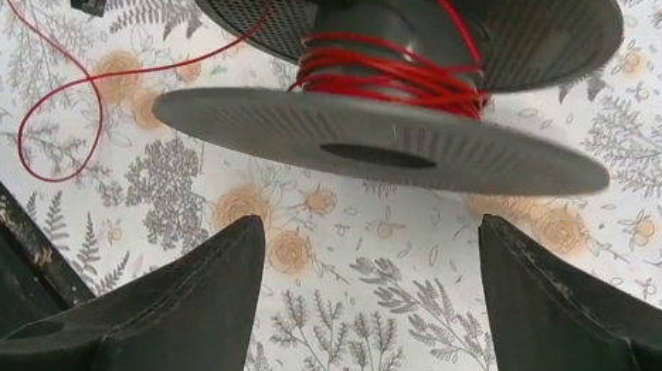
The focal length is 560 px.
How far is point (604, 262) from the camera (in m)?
0.34
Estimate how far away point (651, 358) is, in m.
0.06
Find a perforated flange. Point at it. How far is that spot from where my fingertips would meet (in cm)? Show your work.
Where the fingertips would meet: pixel (370, 228), depth ≈ 14.9 cm
Perforated flange: pixel (349, 136), depth ≈ 20.0 cm
Forward = object depth - fingertip depth = 20.0 - 14.9 = 5.1 cm
Right of the fingertips ≈ -0.8 cm
Down from the fingertips ≈ -2.6 cm
Distance = √(forward² + right² + down²) = √(5.1² + (-0.8)² + (-2.6)²) = 5.8 cm
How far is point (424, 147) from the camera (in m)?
0.20
